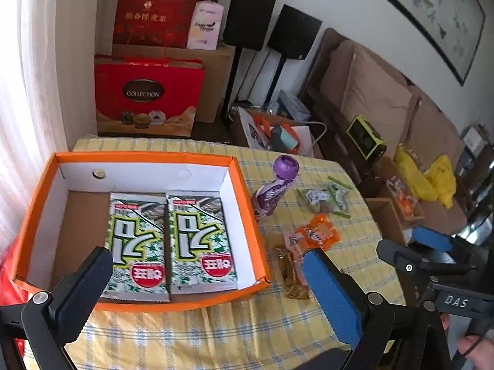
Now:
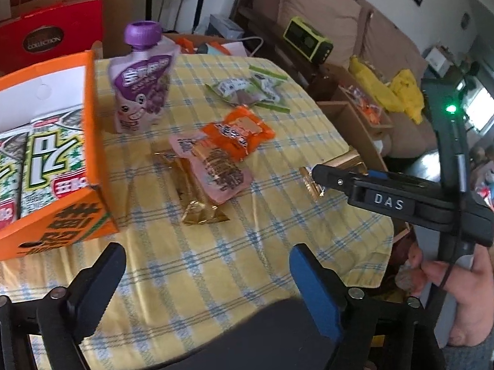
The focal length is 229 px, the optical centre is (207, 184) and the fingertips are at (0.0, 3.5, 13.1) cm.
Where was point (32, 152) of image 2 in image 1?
[177, 228]
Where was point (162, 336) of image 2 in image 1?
[268, 365]
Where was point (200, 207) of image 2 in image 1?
[298, 288]
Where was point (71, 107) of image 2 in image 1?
[202, 191]
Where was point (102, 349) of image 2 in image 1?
out of view
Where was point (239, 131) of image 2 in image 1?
[320, 236]
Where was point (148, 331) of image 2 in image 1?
[258, 362]
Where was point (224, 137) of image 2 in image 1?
[310, 240]
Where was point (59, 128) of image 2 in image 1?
[197, 211]
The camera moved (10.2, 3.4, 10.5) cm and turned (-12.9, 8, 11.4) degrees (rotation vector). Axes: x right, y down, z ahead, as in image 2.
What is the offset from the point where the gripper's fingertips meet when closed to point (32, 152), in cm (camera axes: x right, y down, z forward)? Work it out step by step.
Match in image 1: (177, 228)
Lens distortion: too large to triangulate
Depth by eye ~ 17.5 cm
Right of the camera ~ -17.3 cm
Down from the camera ~ -3.1 cm
Offset = (right, down, depth) - fingertips = (-17.3, -3.1, 17.5) - (0.0, 3.5, 13.1) = (-17.3, -6.6, 4.4) cm
Between the fingers? no
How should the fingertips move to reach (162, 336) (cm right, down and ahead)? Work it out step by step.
Match in image 1: (268, 365)
Lens distortion: too large to triangulate
Depth by eye ~ 12.9 cm
Right of the camera ~ -3.1 cm
Down from the camera ~ 10.5 cm
Offset = (right, down, depth) - fingertips = (-3.1, 10.5, 12.9) - (0.0, 3.5, 13.1) = (-3.1, 7.0, -0.2) cm
Between the fingers? no
